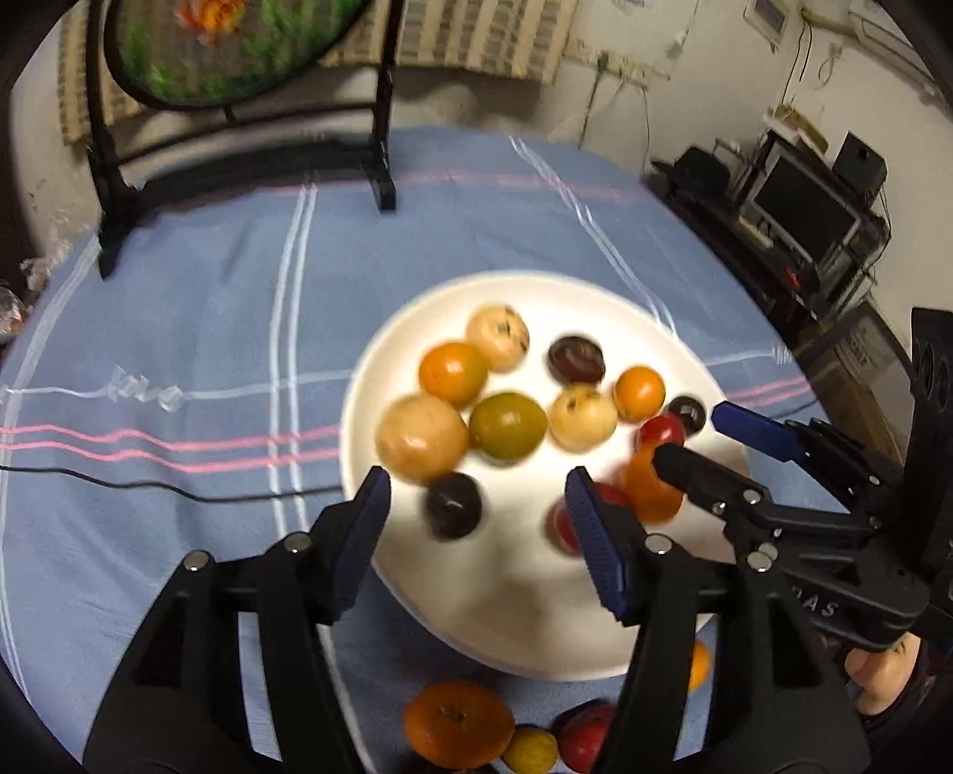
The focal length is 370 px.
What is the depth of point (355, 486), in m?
0.15
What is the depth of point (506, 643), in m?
0.13
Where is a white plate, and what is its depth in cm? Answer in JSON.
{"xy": [514, 603], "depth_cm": 15.3}
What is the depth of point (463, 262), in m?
0.30
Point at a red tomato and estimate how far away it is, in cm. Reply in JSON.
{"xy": [663, 428], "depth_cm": 20.0}
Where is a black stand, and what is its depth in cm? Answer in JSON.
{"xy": [299, 157], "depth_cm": 31.2}
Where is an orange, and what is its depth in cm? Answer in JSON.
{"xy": [451, 372], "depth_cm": 18.9}
